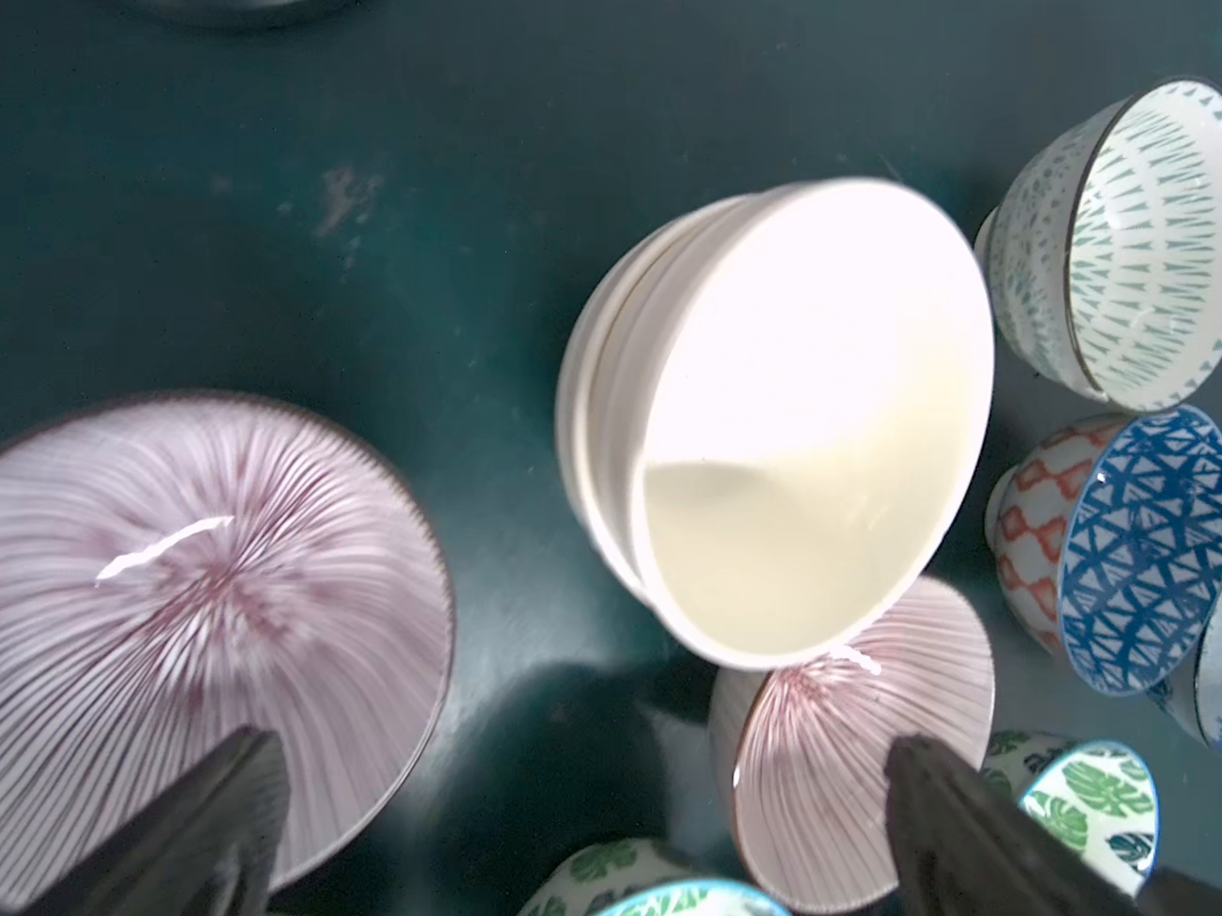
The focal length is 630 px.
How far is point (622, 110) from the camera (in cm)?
20.8
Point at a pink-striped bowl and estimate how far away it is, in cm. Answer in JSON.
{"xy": [805, 724], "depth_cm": 23.7}
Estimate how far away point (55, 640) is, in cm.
15.9
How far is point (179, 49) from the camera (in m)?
0.164
